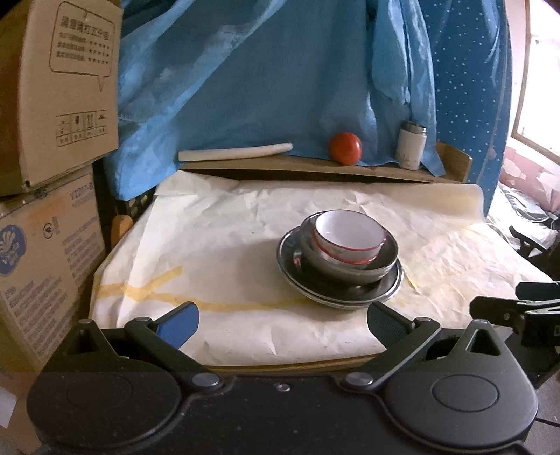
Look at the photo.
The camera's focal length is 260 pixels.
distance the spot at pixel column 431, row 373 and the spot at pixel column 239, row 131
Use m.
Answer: About 0.526 m.
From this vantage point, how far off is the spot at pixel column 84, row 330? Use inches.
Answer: About 2.9 in.
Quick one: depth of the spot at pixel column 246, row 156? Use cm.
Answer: About 49.7 cm.
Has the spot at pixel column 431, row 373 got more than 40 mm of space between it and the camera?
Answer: Yes.
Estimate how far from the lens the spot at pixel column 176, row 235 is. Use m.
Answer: About 0.372 m.
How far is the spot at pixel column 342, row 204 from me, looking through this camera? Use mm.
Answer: About 509 mm.
